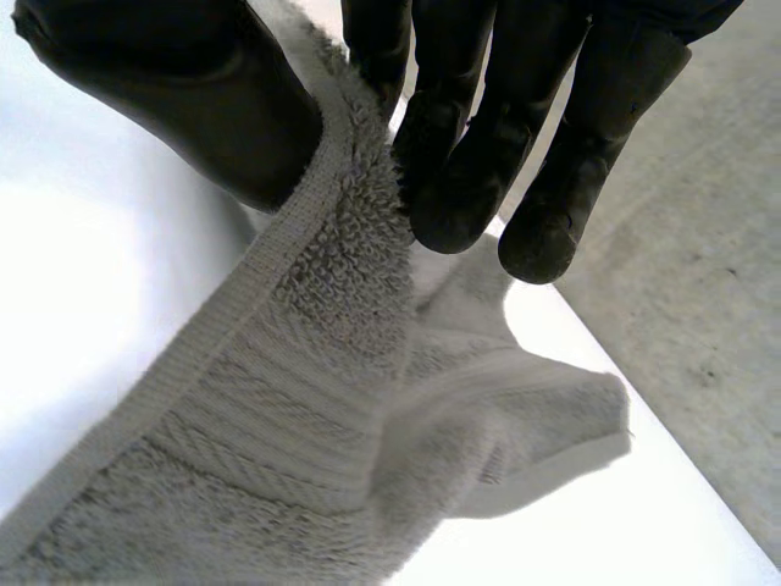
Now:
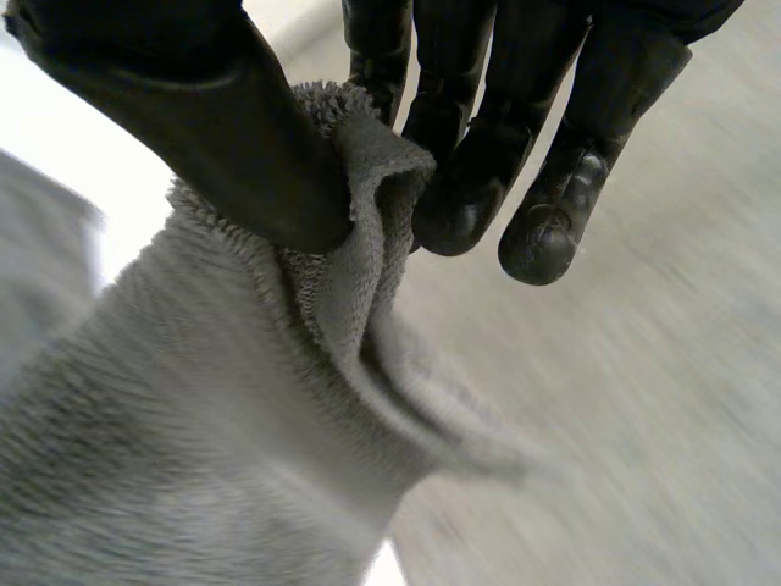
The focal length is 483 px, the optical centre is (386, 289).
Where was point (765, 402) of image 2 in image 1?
out of view
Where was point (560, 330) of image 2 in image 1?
[768, 143]
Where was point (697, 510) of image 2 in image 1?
out of view
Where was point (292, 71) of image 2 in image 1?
hidden
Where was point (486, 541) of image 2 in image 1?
[735, 369]
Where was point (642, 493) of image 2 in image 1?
out of view
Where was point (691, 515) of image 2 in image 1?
out of view
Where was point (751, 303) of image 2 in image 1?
out of view
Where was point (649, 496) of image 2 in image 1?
out of view
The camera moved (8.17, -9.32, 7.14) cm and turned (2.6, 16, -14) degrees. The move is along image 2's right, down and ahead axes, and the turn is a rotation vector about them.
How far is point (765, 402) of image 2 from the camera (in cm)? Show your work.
Same point in image 1: out of view, so can't triangulate
Depth ≈ 46.0 cm
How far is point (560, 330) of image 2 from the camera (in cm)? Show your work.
Same point in image 1: (768, 143)
Lens distortion: small
With the camera's turn undone = (768, 143) rotated by (-2.6, -16, 14) degrees = (600, 253)
Parallax in y = 253 - 330 = -77 px
Pixels from centre = 253 - 289 = -36 px
Depth = (focal length × move down - pixels from centre × move ahead) / parallax = (483 × (-9.32) - (-36) × 7.14) / (-77) = (-4501.56 - (-257.04)) / (-77) = -4244.52 / (-77) = 55.1 cm
